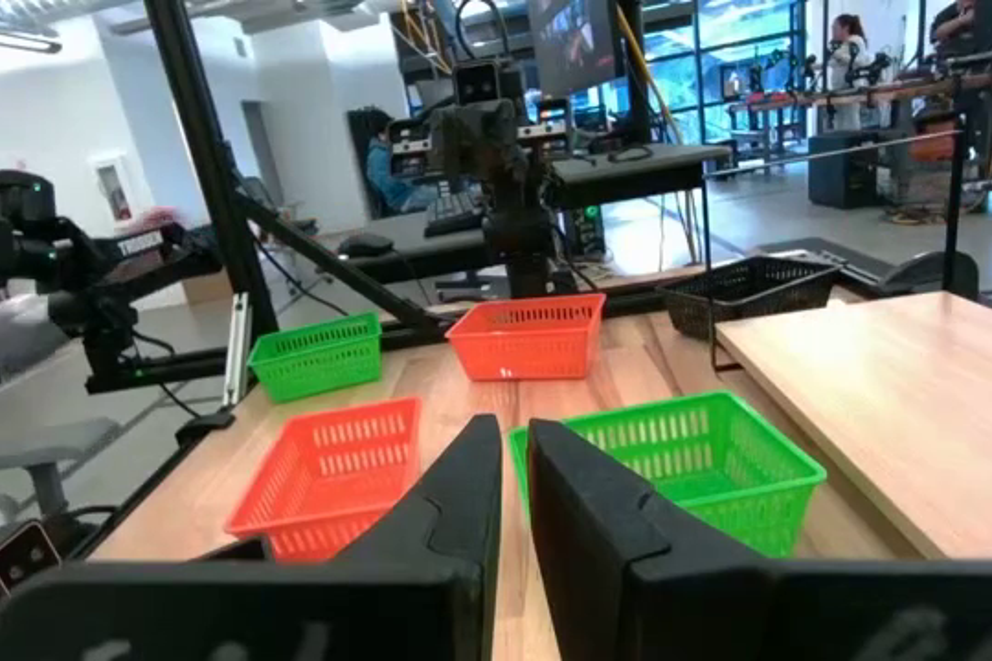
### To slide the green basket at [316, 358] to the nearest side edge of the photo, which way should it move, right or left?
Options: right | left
left

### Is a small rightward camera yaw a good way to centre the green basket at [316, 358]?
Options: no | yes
no

